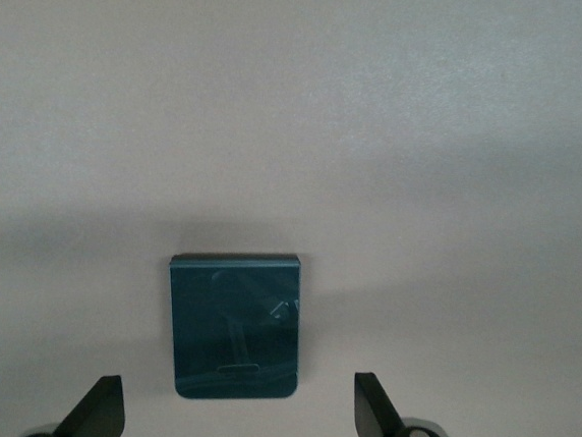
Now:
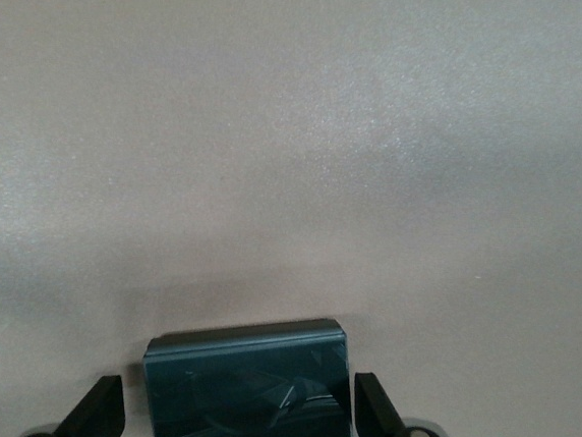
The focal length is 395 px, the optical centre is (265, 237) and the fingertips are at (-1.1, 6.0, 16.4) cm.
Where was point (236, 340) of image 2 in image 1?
[230, 260]
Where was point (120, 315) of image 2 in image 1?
[154, 237]
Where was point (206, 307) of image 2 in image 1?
[211, 238]
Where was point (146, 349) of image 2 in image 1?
[170, 261]
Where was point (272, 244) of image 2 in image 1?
[260, 202]
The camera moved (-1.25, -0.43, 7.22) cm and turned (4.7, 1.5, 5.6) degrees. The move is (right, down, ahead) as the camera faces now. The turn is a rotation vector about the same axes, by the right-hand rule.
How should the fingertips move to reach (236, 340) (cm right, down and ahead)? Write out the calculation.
In image 1: (230, 260)
Lens distortion: small
With the camera's turn undone = (230, 260) rotated by (-4.7, -1.5, -5.6) degrees = (223, 297)
Shift in y = 297 - 340 = -43 px
Pixels from centre = 297 - 237 = 60 px
Depth = (focal length × move down - pixels from centre × move ahead) / shift = (395 × (-0.43) - 60 × 7.22) / (-43) = (-169.85 - 433.2) / (-43) = -603.05 / (-43) = 14.0 cm
Right of the camera = (x - centre x) × depth / focal length = (236 - 265) × 14.0 / 395 = -1.0 cm
Down from the camera = (y - centre y) × depth / focal length = (340 - 237) × 14.0 / 395 = 3.7 cm
Offset = (right, down, depth) - fingertips = (-1.0, 3.7, 14.0) - (-1.1, 6.0, 16.4) = (0.1, -2.3, -2.4) cm
Would the fingertips close on that exact spot? no
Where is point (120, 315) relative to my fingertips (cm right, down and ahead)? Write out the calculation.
In image 1: (154, 237)
Lens distortion: small
With the camera's turn undone = (154, 237) rotated by (-4.7, -1.5, -5.6) degrees = (144, 281)
Shift in y = 281 - 315 = -34 px
Pixels from centre = 281 - 237 = 44 px
Depth = (focal length × move down - pixels from centre × move ahead) / shift = (395 × (-0.43) - 44 × 7.22) / (-34) = (-169.85 - 317.68) / (-34) = -487.53 / (-34) = 14.3 cm
Right of the camera = (x - centre x) × depth / focal length = (120 - 265) × 14.3 / 395 = -5.2 cm
Down from the camera = (y - centre y) × depth / focal length = (315 - 237) × 14.3 / 395 = 2.8 cm
Offset = (right, down, depth) - fingertips = (-5.2, 2.8, 14.3) - (-1.1, 6.0, 16.4) = (-4.1, -3.2, -2.1) cm
Would the fingertips close on that exact spot? no
